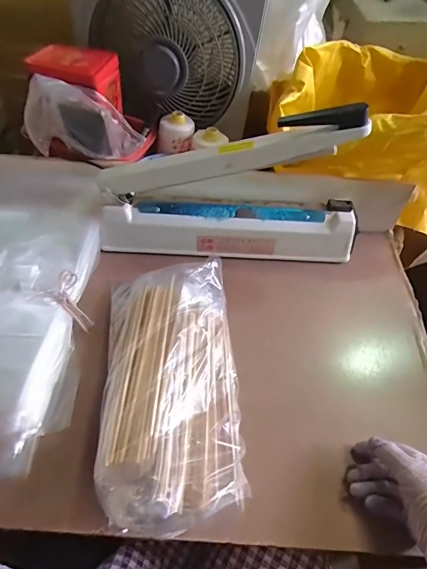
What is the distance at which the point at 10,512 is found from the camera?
40.8 centimetres

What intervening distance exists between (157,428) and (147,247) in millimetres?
330

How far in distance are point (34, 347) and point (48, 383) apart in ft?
0.16

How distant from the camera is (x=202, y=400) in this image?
1.468 ft

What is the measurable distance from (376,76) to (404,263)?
40.3 cm

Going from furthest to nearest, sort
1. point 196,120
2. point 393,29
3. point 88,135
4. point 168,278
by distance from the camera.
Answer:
point 393,29, point 196,120, point 88,135, point 168,278

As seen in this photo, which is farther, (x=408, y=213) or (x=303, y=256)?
(x=408, y=213)

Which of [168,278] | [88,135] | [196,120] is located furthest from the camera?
[196,120]

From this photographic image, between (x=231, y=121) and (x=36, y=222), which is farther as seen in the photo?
(x=231, y=121)

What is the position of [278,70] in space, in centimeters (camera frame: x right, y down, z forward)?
(12.9, -42.5, 75.7)

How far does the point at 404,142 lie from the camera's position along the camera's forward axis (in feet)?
1.93

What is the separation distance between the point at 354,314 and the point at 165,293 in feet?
1.17

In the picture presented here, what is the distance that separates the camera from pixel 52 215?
64.1 centimetres

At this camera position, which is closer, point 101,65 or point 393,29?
point 101,65

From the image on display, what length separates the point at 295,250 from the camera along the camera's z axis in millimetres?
647

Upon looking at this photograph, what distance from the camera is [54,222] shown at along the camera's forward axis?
2.038ft

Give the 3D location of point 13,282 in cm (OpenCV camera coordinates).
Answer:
(-26.6, -0.2, 50.6)

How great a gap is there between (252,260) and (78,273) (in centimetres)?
28.2

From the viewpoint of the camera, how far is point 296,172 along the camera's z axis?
2.290 ft

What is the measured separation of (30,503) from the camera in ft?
1.35

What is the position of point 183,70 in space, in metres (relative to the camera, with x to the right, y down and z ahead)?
(-0.054, -0.388, 0.691)

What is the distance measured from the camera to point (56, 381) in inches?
18.94

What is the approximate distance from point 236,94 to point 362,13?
0.58 meters
